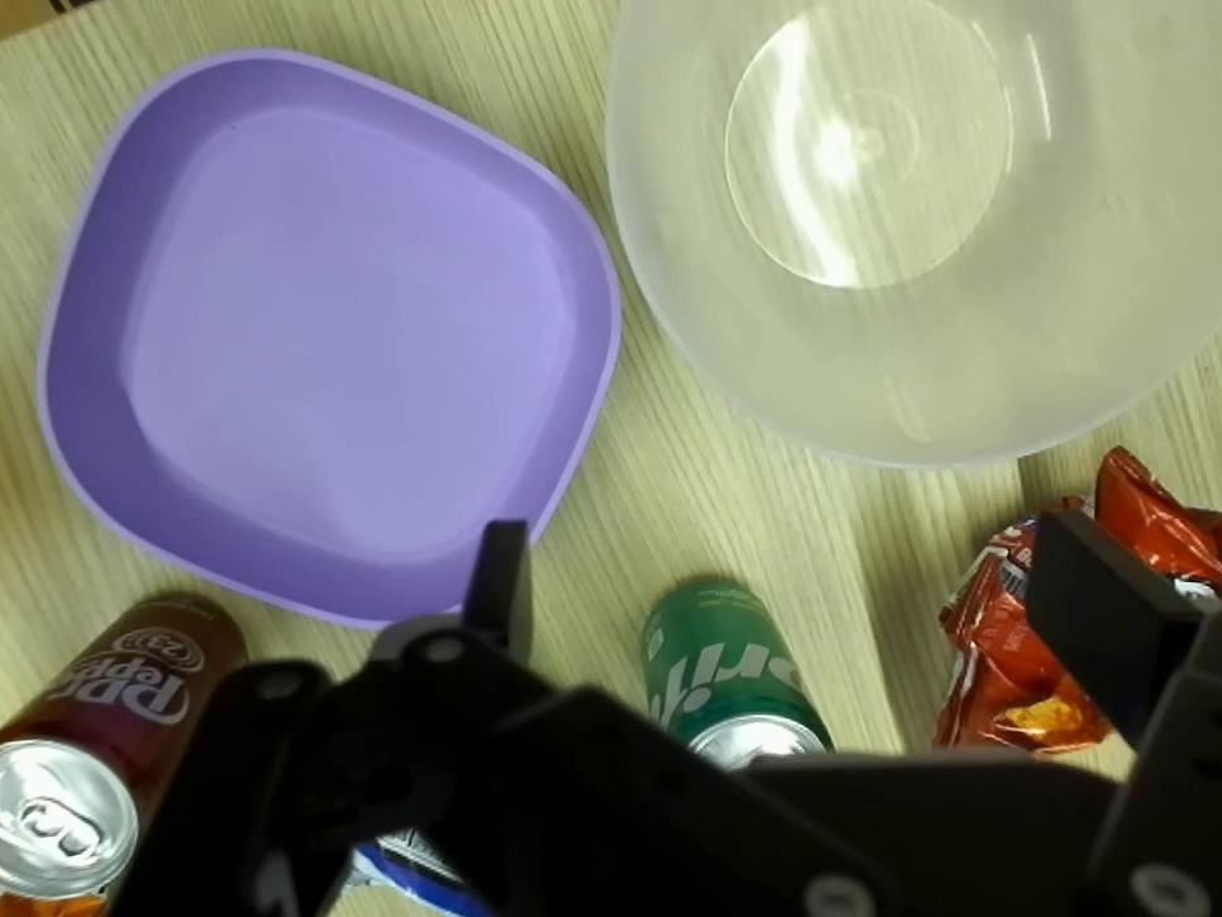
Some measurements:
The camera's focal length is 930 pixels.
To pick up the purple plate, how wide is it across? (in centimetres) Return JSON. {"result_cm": 18.7}
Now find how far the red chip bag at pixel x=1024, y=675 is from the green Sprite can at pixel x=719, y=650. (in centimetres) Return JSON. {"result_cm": 11.5}
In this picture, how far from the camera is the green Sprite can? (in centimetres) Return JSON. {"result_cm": 31.4}
